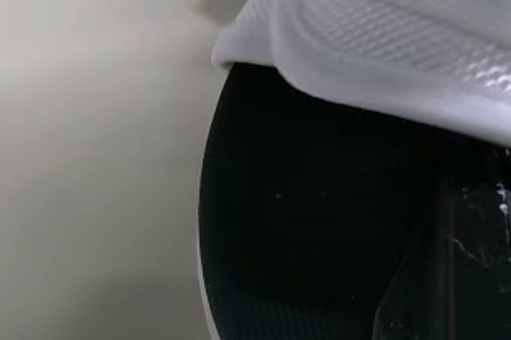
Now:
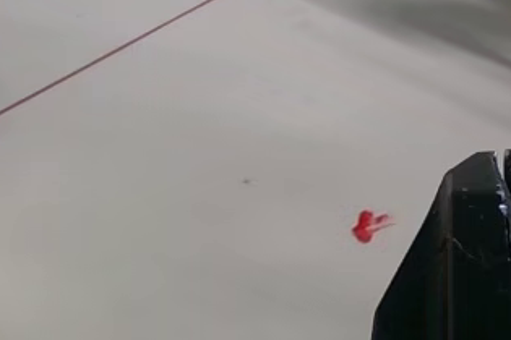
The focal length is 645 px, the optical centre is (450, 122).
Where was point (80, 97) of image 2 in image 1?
out of view
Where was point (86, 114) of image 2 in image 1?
out of view
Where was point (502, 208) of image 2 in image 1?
on the gripper
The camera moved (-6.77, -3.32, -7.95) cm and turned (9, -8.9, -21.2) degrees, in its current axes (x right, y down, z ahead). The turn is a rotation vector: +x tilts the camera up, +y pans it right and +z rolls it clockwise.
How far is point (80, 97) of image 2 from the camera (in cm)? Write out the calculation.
Same point in image 1: out of view, so can't triangulate
Depth by eye ≈ 22.7 cm
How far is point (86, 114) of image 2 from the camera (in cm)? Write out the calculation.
Same point in image 1: out of view, so can't triangulate
Depth by eye ≈ 22.1 cm
